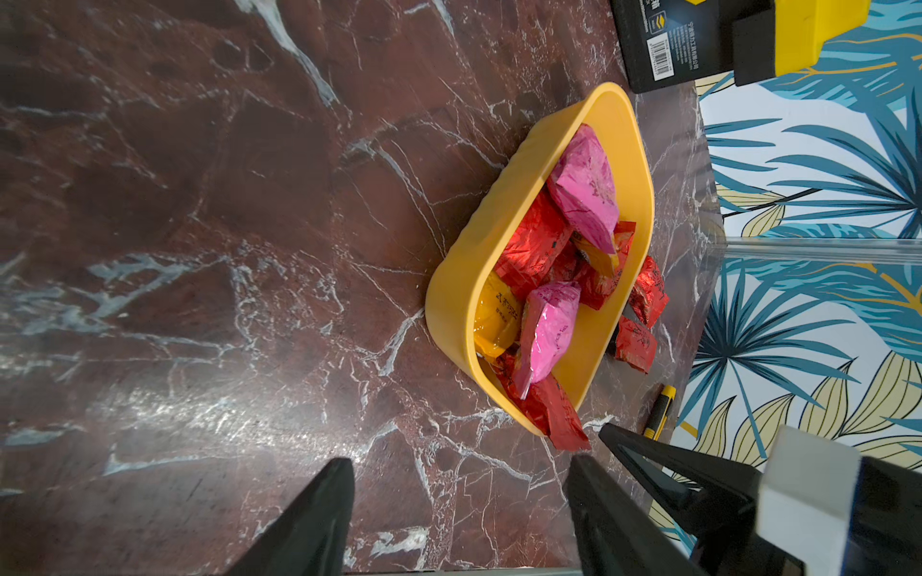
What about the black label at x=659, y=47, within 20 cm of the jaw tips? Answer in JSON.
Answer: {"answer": false}
